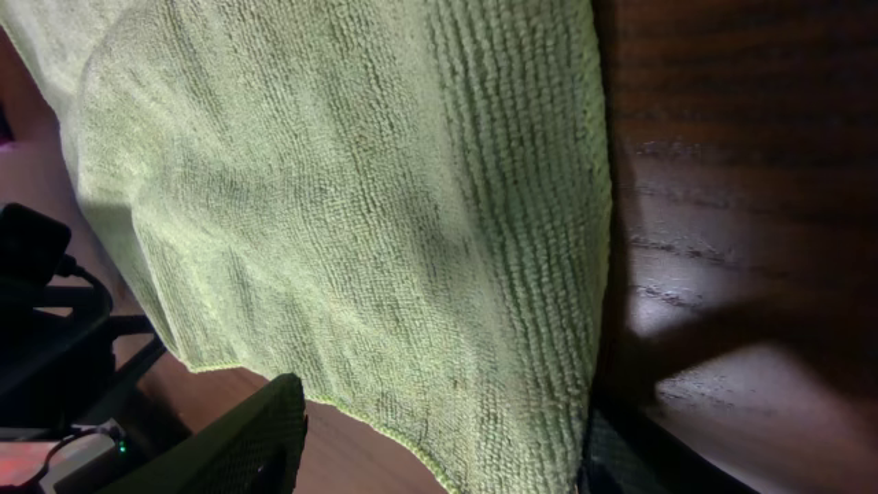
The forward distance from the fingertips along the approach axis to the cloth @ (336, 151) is 3.9 centimeters.
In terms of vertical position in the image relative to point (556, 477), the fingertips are further up.
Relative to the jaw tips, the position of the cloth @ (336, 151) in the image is higher.
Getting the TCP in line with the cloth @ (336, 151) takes 2.5 centimeters to the left and 4.6 centimeters up.
